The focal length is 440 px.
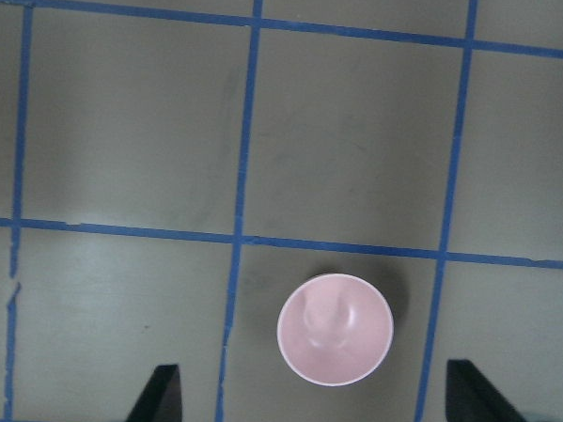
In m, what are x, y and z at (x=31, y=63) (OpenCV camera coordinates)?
(-0.267, -0.157, 0.463)

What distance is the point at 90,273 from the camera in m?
0.49

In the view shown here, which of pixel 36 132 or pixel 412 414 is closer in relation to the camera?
pixel 36 132

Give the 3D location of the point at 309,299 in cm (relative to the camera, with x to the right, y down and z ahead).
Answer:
(3.2, 10.1, 49.6)

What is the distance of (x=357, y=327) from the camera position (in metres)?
0.49

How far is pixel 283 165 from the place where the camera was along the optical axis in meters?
0.48

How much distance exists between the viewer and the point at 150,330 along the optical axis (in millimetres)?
495

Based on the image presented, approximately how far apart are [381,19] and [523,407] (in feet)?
1.59

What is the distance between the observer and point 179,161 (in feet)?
1.57

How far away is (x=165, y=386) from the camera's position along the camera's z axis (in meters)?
0.13

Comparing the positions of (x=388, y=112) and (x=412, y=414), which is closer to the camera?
(x=388, y=112)

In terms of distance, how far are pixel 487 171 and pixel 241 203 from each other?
28.1cm

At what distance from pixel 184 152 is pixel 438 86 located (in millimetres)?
289

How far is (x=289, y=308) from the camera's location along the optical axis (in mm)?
472

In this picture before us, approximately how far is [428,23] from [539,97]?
15.2 centimetres

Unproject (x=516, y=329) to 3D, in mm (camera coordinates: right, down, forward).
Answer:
(278, 140, 516)

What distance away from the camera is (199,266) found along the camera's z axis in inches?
19.34

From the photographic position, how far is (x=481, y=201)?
1.638 ft

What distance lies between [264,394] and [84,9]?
0.47 metres

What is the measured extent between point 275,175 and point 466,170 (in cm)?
21.6
